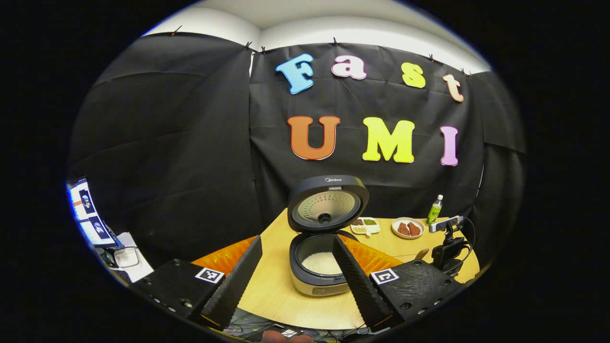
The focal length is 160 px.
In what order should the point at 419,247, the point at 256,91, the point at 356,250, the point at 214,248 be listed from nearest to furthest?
the point at 356,250 → the point at 419,247 → the point at 214,248 → the point at 256,91

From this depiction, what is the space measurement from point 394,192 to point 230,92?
1194 mm

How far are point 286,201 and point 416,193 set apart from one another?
0.870 meters

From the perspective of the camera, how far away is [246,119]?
2.850ft

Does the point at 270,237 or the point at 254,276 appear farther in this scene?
the point at 270,237

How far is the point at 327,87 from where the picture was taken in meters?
0.809

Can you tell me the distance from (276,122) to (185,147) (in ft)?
1.866

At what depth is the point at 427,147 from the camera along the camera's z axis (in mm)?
714

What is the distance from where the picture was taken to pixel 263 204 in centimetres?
104.0

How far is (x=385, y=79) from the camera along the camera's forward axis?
0.698 metres

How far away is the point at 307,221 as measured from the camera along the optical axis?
0.443 metres

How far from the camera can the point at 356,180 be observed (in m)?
0.354

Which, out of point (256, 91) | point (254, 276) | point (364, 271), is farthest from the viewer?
point (256, 91)

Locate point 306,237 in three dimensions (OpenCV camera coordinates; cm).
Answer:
(0.4, 23.5, 44.0)

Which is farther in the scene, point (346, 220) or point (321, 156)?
point (321, 156)

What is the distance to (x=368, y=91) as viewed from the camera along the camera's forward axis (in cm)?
75.5

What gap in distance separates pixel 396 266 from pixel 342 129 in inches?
34.42

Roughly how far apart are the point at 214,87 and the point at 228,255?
0.909 meters

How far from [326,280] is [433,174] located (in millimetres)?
909

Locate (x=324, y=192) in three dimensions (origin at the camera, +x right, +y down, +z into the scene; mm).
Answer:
(43, 53, 345)

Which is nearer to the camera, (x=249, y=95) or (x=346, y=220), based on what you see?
(x=346, y=220)

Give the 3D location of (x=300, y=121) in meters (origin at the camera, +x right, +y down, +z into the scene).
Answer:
(-0.028, -0.348, 0.899)

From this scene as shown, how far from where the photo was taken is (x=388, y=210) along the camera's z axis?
33.40 inches
